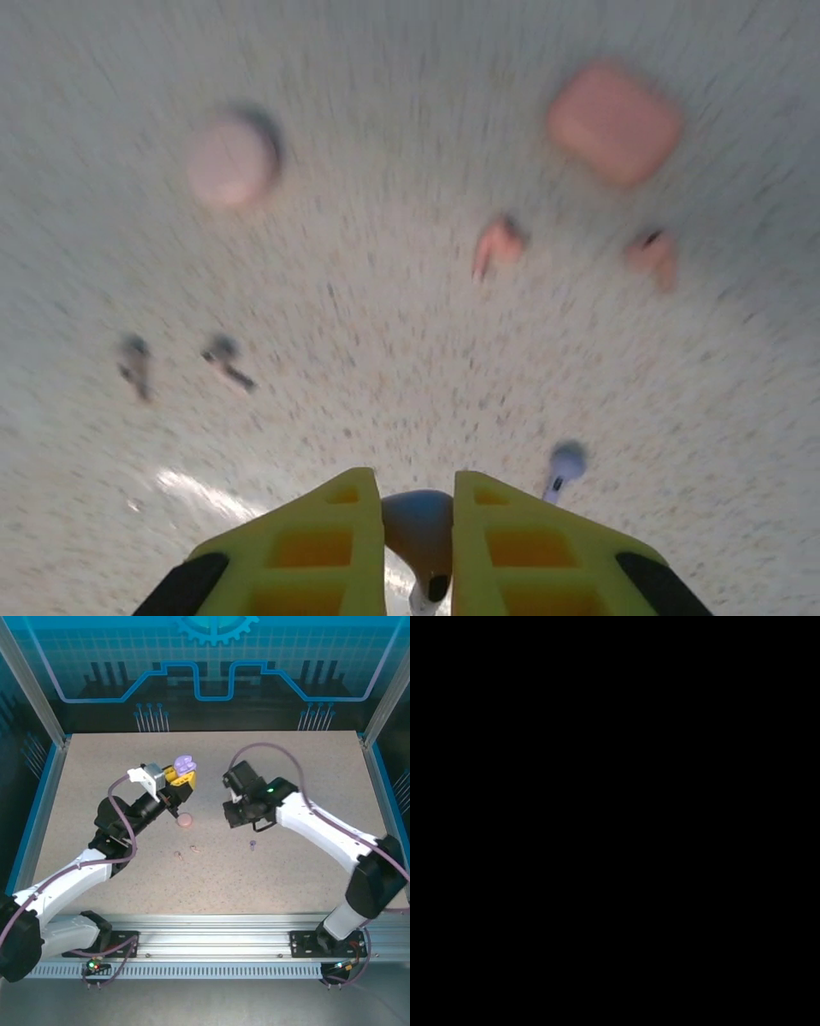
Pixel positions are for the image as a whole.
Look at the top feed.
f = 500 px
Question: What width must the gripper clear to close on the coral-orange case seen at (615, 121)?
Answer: roughly 6 cm

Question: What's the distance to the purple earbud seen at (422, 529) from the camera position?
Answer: roughly 8 cm

